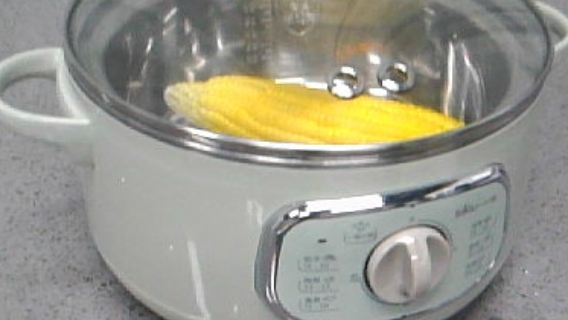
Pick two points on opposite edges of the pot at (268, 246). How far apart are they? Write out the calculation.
True size ≈ 23.9 cm
Opposite edges: (67, 14), (511, 241)
Apparent size = sqrt((511 - 67)^2 + (241 - 14)^2) = 499 px
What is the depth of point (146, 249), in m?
0.34
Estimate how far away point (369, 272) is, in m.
0.32
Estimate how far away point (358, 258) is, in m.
0.31
